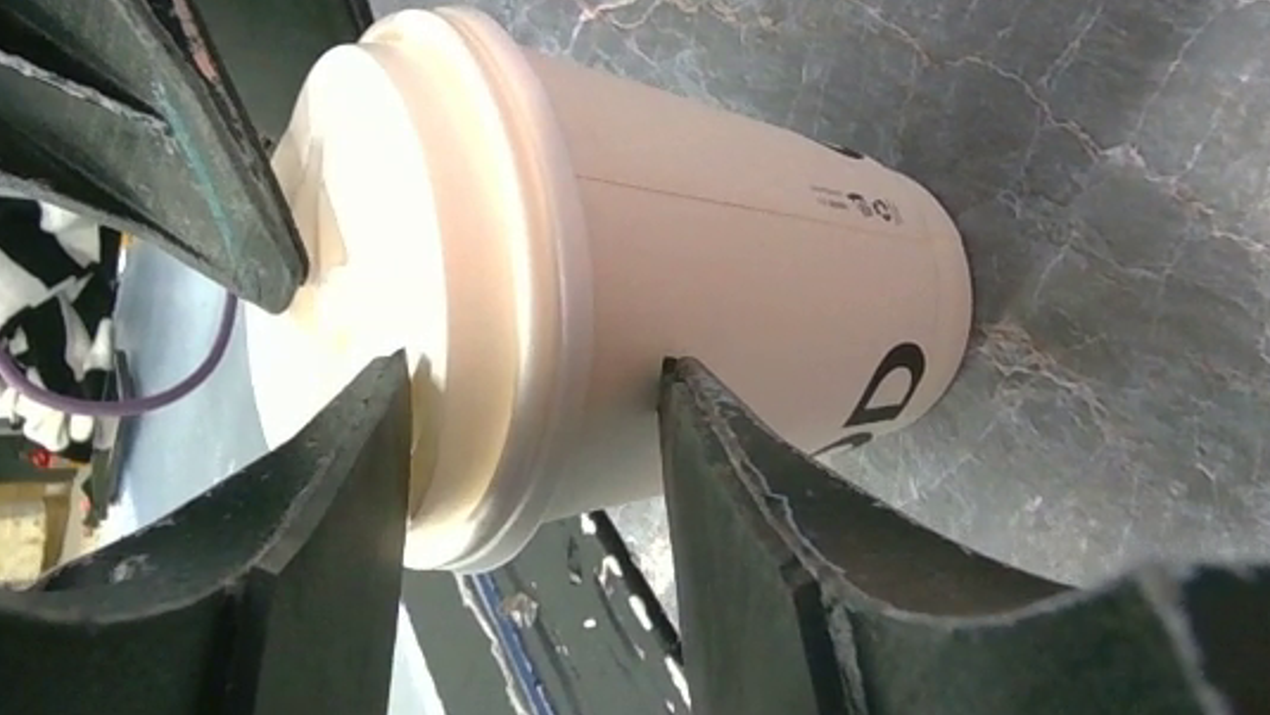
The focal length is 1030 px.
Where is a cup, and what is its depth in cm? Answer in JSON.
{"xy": [566, 224], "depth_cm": 13.3}
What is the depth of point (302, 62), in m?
0.212
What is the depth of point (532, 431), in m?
0.133
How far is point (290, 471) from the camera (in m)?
0.099
